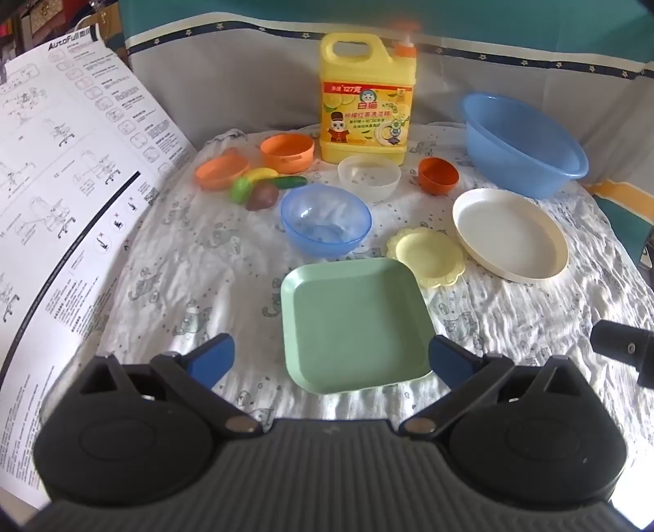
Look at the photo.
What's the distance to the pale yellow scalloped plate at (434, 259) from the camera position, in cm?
35.5 centimeters

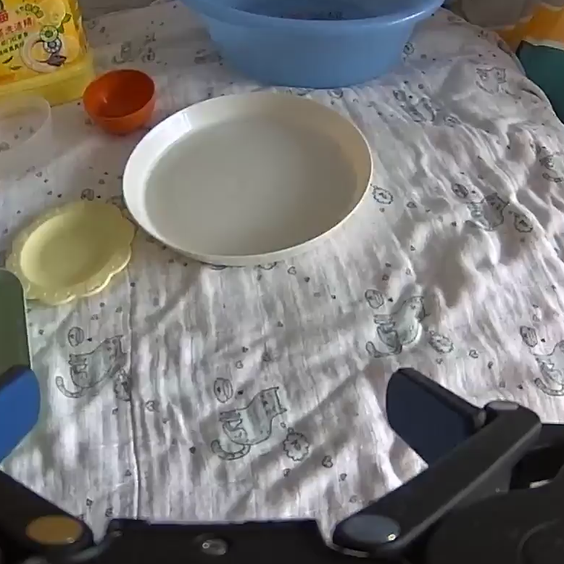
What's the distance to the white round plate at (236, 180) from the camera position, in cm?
41.9 centimeters

